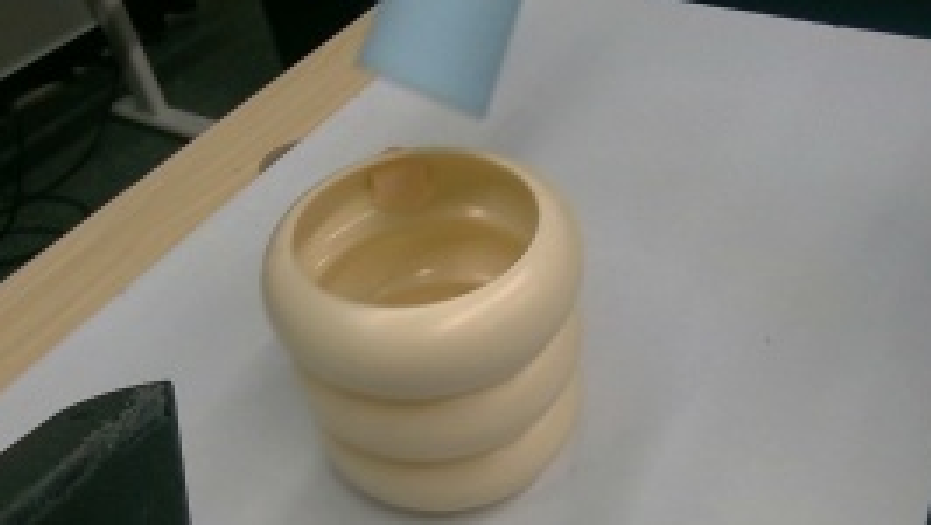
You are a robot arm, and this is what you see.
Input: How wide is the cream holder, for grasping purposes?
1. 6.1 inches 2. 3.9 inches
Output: 2. 3.9 inches
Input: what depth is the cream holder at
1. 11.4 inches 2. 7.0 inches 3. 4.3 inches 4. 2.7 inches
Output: 1. 11.4 inches
